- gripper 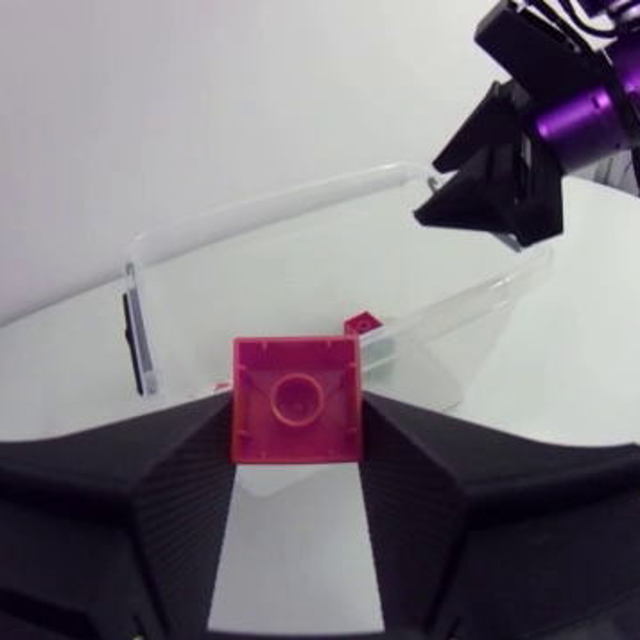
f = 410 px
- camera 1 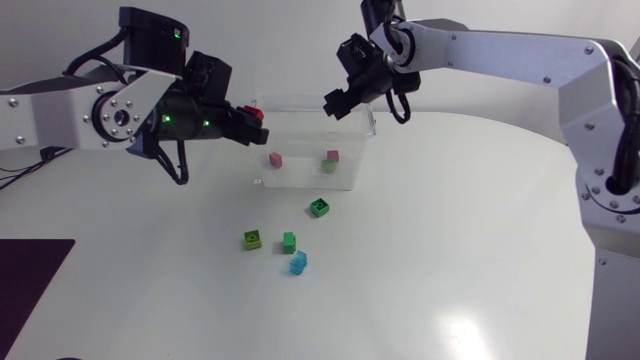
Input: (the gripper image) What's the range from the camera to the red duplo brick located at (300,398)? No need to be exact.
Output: 0.10 meters
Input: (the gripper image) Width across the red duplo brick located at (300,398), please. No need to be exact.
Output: 0.03 meters
